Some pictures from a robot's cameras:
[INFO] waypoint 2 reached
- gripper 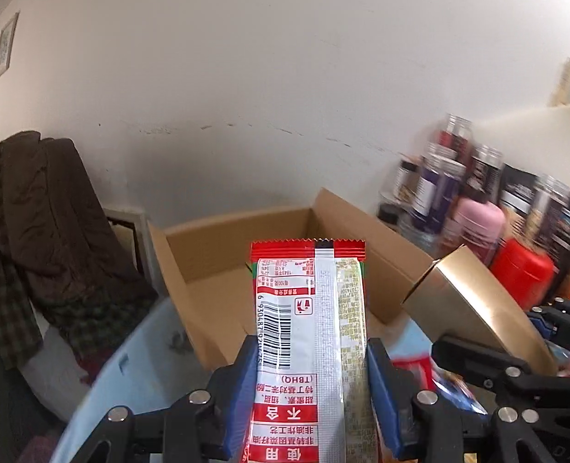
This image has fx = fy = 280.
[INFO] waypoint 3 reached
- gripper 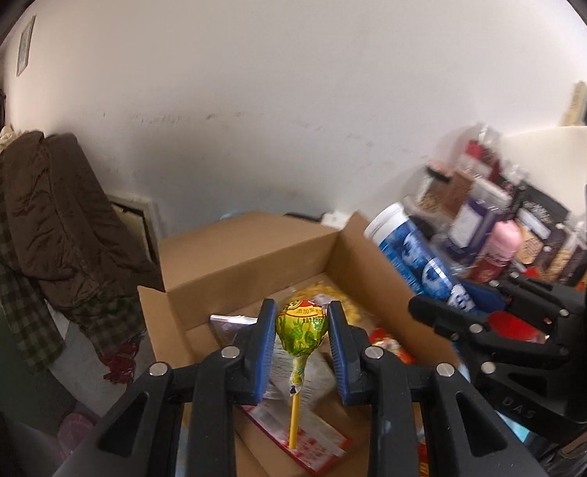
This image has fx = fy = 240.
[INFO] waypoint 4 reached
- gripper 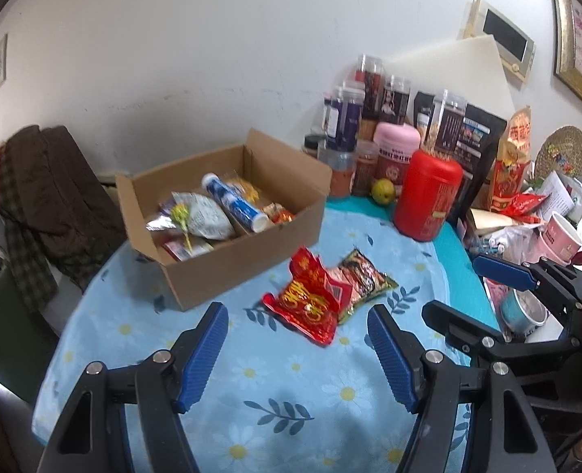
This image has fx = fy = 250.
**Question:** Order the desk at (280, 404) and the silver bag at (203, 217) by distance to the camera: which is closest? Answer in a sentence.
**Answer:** Between the desk at (280, 404) and the silver bag at (203, 217), the one more in the foreground is the desk.

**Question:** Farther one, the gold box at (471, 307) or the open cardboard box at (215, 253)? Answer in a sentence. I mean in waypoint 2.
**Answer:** When the gold box at (471, 307) and the open cardboard box at (215, 253) are compared by camera distance, the farther is the open cardboard box.

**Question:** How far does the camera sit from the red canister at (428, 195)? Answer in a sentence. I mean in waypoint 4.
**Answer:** Seen from the camera, the red canister at (428, 195) lies at a depth of 364 mm.

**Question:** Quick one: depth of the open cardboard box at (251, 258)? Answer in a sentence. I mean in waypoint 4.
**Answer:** Judging by eye, the open cardboard box at (251, 258) is 300 mm from the camera.

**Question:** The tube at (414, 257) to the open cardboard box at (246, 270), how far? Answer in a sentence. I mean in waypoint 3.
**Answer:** The direct distance between the tube at (414, 257) and the open cardboard box at (246, 270) works out to 182 mm.

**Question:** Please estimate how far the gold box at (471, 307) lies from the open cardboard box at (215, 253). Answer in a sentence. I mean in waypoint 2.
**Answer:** A straight line from the gold box at (471, 307) to the open cardboard box at (215, 253) would be 340 mm long.

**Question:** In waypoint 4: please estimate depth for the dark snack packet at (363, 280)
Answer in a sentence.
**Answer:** Looking through the camera, the dark snack packet at (363, 280) is about 298 mm away.

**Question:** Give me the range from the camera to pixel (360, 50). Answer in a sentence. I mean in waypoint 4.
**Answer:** Pixel (360, 50) sits 454 mm from the camera.

